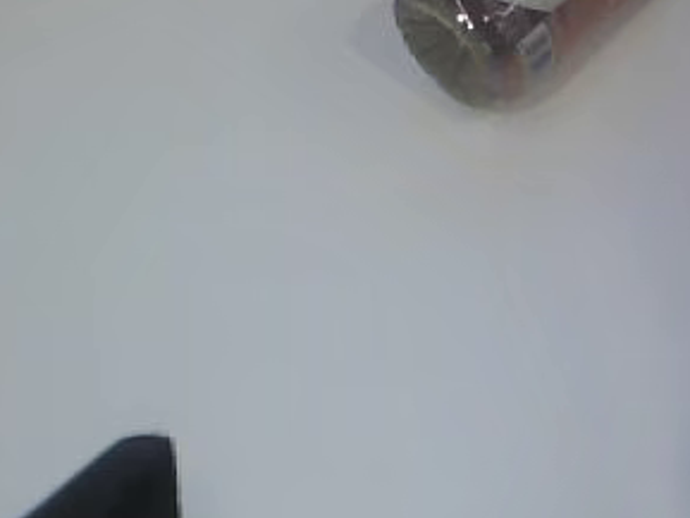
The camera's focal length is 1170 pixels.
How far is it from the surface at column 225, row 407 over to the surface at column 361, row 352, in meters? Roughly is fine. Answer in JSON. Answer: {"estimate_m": 0.05}
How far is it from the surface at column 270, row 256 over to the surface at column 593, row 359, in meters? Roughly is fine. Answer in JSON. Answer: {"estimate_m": 0.12}
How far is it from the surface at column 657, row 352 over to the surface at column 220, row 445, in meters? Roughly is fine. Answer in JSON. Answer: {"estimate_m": 0.15}
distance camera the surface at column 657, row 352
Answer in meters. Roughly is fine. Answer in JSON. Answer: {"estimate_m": 0.39}
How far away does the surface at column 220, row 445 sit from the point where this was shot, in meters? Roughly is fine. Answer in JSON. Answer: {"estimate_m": 0.41}
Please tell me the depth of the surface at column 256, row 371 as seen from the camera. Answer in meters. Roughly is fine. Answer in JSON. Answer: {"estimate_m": 0.41}
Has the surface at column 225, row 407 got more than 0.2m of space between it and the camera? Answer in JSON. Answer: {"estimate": true}
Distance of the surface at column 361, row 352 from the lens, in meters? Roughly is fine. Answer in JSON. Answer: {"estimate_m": 0.41}
